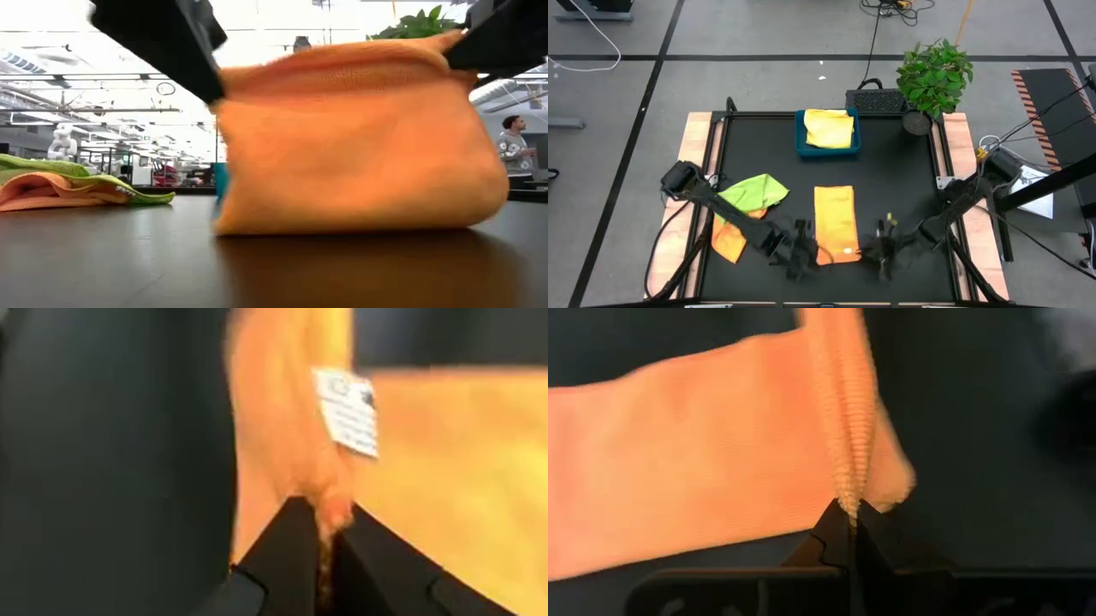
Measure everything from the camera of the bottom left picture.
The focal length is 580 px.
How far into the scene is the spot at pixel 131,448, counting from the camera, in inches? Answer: ~9.1 inches.
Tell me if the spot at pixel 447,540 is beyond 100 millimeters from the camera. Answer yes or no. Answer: Yes.
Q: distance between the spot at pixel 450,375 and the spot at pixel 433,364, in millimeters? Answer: ~11 millimeters.
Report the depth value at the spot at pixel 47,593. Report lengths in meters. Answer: ~0.196 meters.
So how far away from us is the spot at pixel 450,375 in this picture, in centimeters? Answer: ~25.1 centimeters.
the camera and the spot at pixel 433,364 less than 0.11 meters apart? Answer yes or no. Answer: No.
